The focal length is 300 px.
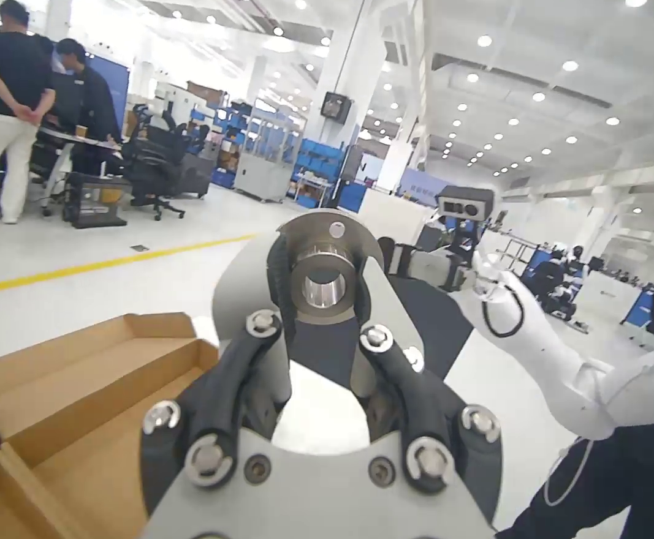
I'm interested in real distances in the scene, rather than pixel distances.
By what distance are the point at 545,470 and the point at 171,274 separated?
116.82 inches

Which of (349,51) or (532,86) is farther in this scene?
(532,86)

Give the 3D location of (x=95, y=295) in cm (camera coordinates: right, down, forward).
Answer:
(-150.5, 17.0, 181.6)

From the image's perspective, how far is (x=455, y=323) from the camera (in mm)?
1130

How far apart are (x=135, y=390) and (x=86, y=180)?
293.5 centimetres

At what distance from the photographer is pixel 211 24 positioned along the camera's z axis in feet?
21.960

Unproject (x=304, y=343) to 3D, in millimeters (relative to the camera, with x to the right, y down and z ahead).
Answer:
(-90, 304, 1201)

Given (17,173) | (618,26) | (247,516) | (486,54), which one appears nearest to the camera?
(247,516)

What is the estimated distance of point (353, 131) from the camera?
6184mm

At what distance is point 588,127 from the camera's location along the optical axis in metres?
6.504

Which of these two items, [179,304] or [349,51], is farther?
[349,51]

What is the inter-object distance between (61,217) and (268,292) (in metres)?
3.564

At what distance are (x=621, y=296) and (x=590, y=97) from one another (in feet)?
14.255

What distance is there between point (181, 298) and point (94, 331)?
5.453 feet

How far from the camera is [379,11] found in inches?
203.65

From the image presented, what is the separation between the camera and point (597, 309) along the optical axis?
582.5 centimetres

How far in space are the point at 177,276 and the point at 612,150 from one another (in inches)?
369.09

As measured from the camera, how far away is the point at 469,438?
7.0 cm

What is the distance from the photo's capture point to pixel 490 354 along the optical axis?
307.9cm

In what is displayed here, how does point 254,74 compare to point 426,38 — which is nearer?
point 426,38

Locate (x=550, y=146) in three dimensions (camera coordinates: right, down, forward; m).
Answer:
(5.569, -3.078, 7.122)

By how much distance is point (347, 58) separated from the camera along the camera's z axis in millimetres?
5474

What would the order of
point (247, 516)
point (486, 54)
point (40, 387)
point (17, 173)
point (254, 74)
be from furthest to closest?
1. point (254, 74)
2. point (486, 54)
3. point (17, 173)
4. point (40, 387)
5. point (247, 516)
